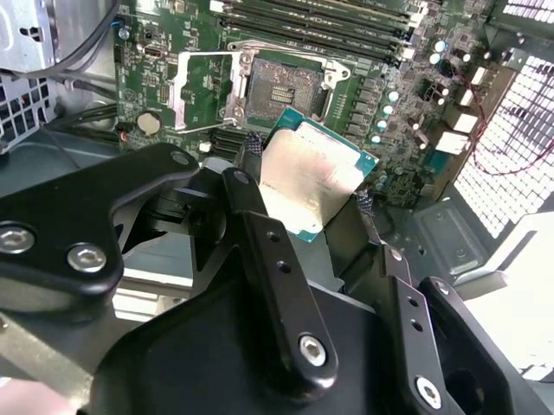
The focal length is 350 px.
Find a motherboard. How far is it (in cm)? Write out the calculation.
Position in the image: (210, 69)
Edge pixels: (118, 103), (471, 103)
Size in pixels = 471 - 118 = 353 px
True size ≈ 30.4 cm
Depth = focal length * true size / size in pixels = 350 * 30.4 / 353 = 30.1 cm
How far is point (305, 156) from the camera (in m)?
0.137
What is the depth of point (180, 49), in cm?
27.8
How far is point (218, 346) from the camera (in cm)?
6.2
